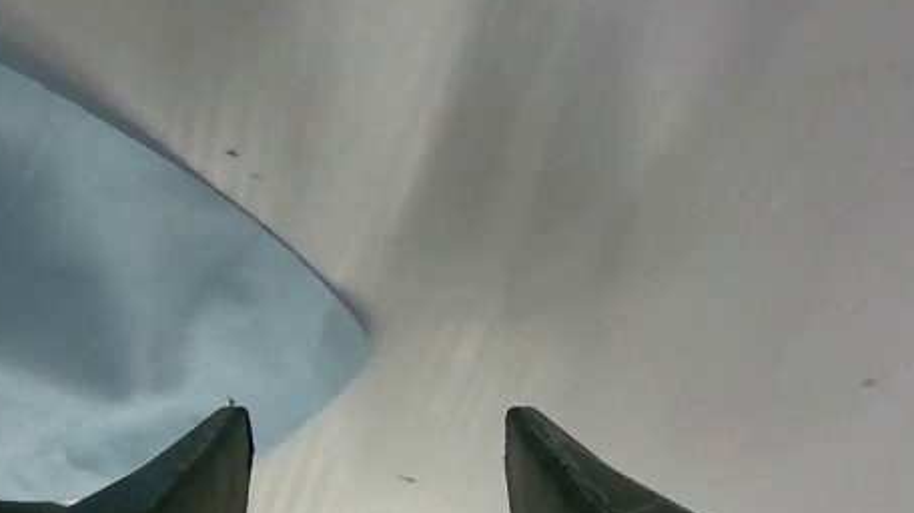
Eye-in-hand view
The forward distance from the fingertips along the gripper's axis to the light blue cleaning cloth at x=51, y=299 is four centimetres.
Relative to the end effector, the light blue cleaning cloth at x=51, y=299 falls on the left.
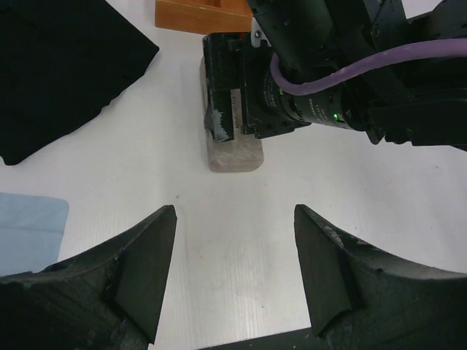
The forward distance from the fingertips along the gripper's axis to the light blue cloth at x=33, y=220 is eight centimetres.
Relative to the end effector, the black cloth at x=71, y=54 falls on the left.
